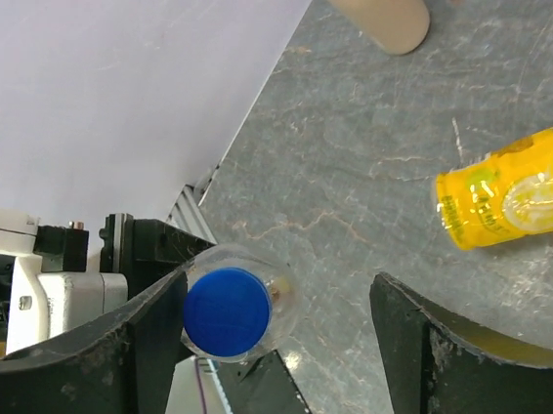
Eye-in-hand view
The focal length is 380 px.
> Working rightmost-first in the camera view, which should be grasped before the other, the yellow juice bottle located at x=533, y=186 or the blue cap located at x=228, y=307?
the yellow juice bottle
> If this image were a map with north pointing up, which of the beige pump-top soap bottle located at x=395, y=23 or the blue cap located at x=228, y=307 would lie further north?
the beige pump-top soap bottle
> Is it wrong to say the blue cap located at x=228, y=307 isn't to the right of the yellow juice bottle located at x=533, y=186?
no
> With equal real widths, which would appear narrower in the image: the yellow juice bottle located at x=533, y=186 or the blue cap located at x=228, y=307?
the yellow juice bottle
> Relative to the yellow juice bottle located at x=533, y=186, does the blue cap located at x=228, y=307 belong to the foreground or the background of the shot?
the foreground
